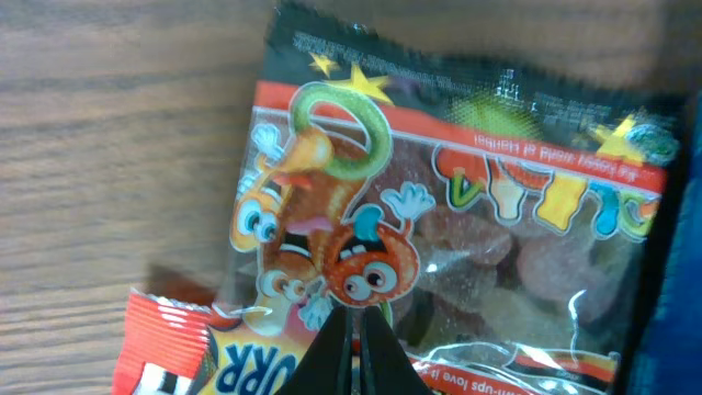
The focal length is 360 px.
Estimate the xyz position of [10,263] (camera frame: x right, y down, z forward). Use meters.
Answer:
(-0.111, 0.021, 0.114)

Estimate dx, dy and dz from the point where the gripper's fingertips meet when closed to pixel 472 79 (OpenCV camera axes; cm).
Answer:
(3.3, -6.5, 0.0)

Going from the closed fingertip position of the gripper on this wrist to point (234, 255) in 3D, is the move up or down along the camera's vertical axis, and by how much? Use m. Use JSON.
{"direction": "up", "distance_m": 0.020}

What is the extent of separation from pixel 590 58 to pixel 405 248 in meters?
0.08

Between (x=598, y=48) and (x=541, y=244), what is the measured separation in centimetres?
6.3

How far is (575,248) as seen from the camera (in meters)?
0.09

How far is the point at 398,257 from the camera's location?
0.284 ft

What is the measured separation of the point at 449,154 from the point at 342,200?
0.03 meters

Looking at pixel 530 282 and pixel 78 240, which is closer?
pixel 530 282

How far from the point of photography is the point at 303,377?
0.06m

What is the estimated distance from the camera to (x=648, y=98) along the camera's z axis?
0.10 metres

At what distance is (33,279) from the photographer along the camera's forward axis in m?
0.11

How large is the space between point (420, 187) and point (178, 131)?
76 mm

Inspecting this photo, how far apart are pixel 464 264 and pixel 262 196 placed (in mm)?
52

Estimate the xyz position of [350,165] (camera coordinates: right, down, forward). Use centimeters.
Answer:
(-0.1, -0.8, 8.5)

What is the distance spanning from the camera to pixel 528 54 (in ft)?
0.34

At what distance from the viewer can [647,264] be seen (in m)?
0.09

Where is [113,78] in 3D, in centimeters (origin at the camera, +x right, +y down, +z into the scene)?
(-7.4, -3.7, 10.9)

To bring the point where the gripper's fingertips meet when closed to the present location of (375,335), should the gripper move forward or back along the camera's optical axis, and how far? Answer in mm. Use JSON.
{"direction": "back", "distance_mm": 21}

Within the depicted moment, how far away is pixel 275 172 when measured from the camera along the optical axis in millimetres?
87

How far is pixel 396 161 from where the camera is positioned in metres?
0.09

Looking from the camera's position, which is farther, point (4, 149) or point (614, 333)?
point (4, 149)

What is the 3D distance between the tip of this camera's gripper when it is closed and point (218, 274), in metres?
0.05

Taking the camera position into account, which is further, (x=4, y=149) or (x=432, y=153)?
(x=4, y=149)

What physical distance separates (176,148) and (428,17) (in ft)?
0.28
